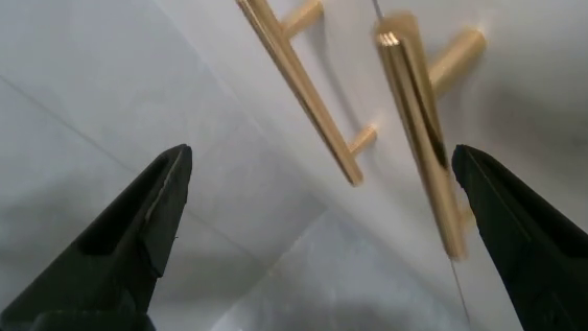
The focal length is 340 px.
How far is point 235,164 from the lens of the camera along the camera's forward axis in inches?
26.72

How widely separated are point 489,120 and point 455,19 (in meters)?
0.05

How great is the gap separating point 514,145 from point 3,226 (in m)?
0.64

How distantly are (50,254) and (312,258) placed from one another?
1.766 feet

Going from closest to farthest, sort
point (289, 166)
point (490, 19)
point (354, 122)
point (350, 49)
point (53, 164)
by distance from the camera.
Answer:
point (490, 19) → point (350, 49) → point (354, 122) → point (53, 164) → point (289, 166)

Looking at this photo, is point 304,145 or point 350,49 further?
point 304,145

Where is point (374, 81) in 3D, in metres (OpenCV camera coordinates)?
(0.044, -0.045, 0.185)

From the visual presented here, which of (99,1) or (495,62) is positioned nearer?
(495,62)

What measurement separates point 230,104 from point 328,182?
222 mm

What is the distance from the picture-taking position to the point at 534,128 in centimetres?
12.0

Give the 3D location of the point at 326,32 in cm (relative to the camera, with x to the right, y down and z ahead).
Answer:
(1.7, -7.1, 18.4)

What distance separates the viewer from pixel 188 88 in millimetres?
547

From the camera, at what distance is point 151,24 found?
18.62 inches

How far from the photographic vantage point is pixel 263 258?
2.830 feet

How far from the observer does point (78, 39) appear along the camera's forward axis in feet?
1.44

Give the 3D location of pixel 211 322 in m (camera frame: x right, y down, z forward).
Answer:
(-0.208, 0.395, 0.868)

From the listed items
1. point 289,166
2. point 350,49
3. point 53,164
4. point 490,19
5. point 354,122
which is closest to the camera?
point 490,19

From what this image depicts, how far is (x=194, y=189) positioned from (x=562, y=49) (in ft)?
2.08

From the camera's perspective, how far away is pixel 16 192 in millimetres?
496

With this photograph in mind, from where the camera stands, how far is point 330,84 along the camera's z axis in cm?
23.2

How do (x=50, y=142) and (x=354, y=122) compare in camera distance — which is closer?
(x=354, y=122)

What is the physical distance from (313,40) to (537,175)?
0.13 meters

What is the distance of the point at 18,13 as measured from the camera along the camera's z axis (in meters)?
0.39
